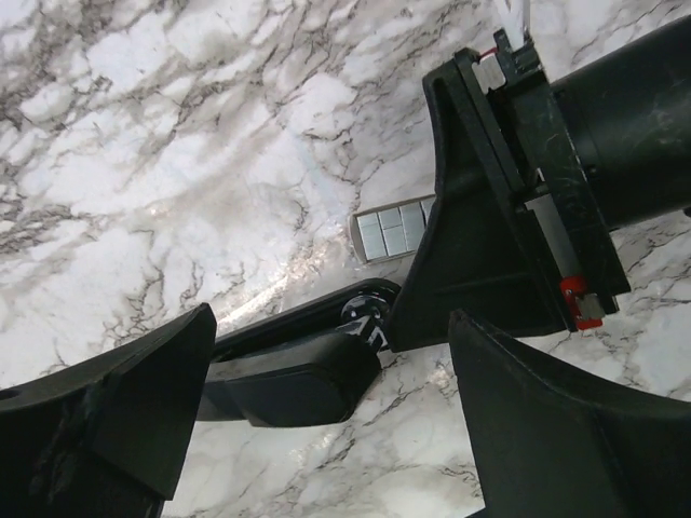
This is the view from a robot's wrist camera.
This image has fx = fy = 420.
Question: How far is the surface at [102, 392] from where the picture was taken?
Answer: around 8.1cm

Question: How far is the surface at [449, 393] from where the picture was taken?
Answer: around 24.9cm

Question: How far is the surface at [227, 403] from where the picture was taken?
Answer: around 18.8cm

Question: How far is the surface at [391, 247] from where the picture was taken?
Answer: around 24.6cm

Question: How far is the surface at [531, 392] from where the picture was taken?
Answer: around 8.4cm

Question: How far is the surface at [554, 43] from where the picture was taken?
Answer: around 23.9cm

